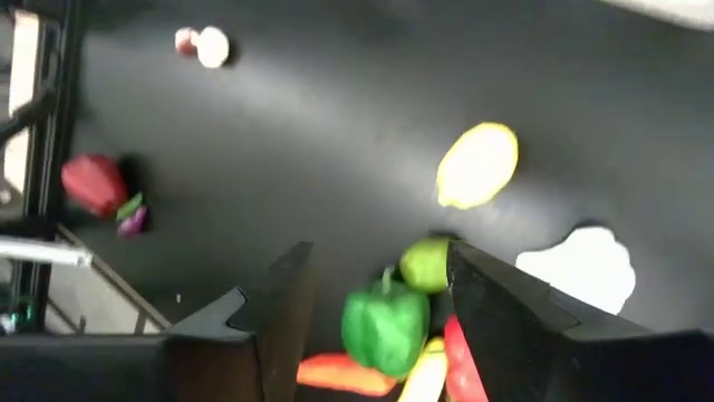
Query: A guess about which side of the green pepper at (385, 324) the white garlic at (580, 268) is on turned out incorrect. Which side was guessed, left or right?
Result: left
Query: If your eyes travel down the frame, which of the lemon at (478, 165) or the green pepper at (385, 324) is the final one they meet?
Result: the green pepper
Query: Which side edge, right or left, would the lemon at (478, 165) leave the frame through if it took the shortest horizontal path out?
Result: right
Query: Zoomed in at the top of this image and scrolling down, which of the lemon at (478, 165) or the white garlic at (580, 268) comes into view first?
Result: the lemon
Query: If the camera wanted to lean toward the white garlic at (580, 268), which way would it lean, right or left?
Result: right
